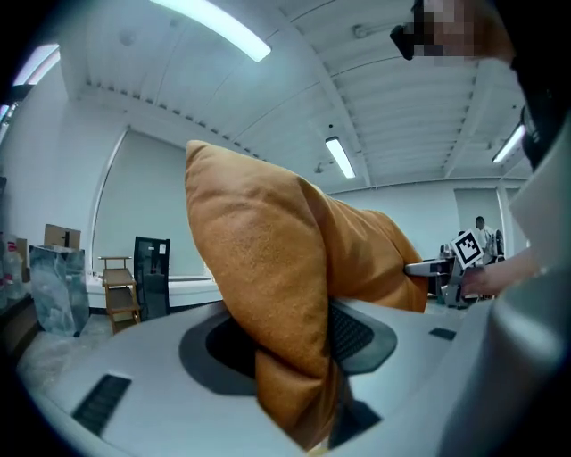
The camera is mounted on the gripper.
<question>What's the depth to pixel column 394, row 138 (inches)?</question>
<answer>65.1</answer>
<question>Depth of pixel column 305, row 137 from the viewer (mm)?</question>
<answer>2038</answer>
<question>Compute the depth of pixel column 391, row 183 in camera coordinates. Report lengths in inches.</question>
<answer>108.1</answer>
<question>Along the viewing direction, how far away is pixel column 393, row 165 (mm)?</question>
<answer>2329</answer>
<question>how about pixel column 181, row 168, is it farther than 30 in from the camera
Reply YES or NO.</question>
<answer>YES</answer>
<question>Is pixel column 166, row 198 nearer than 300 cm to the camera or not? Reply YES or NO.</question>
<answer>YES</answer>
